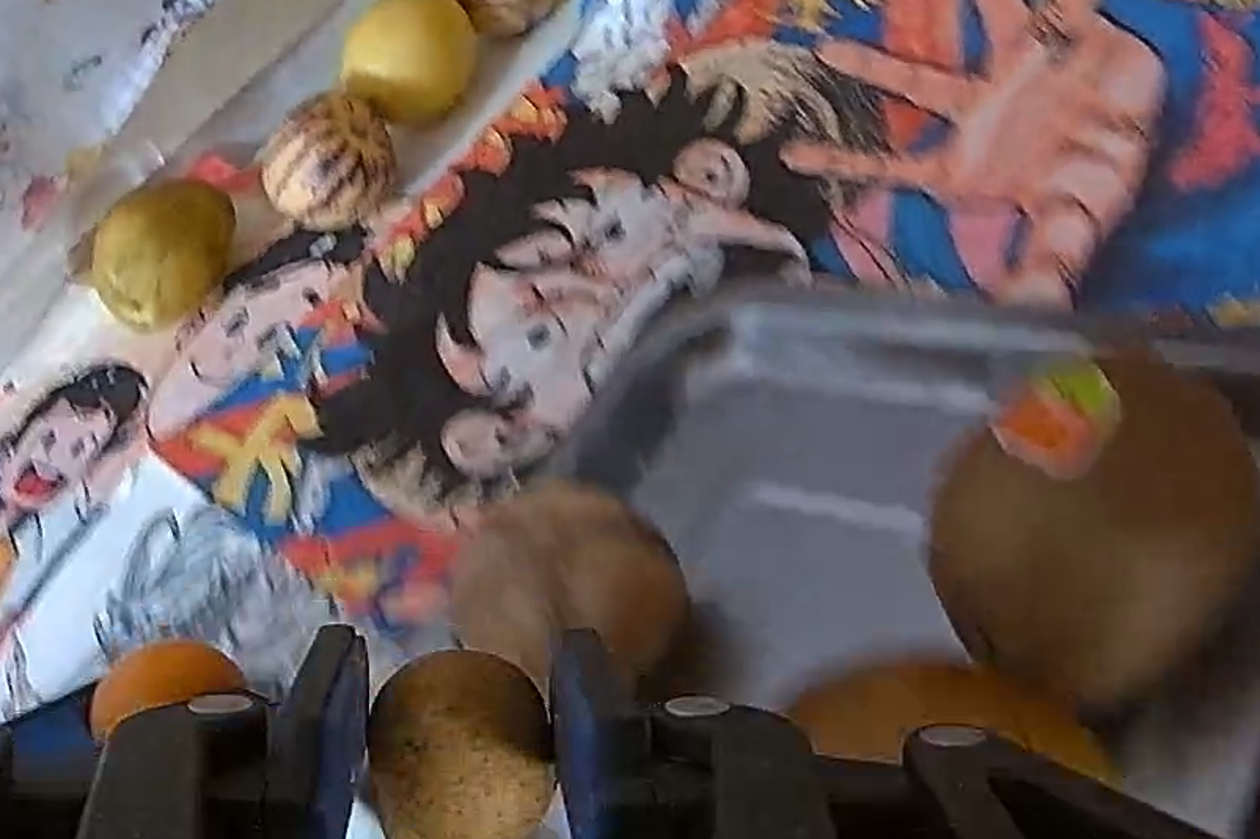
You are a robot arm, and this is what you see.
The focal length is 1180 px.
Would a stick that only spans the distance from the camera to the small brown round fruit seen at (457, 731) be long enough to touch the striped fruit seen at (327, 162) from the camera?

No

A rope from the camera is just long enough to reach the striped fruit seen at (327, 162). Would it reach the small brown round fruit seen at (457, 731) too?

Yes

